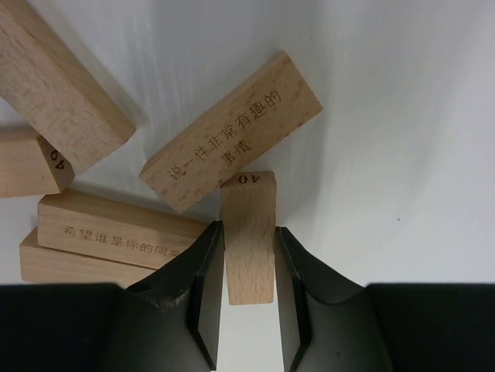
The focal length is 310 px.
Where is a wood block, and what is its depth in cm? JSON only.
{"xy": [274, 102], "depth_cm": 11.0}
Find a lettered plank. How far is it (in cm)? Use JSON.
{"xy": [43, 265], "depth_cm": 14.2}
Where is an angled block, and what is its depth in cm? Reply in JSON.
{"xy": [33, 168], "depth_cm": 11.7}
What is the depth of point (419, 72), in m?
0.12
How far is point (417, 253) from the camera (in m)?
0.17
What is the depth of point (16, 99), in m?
0.10
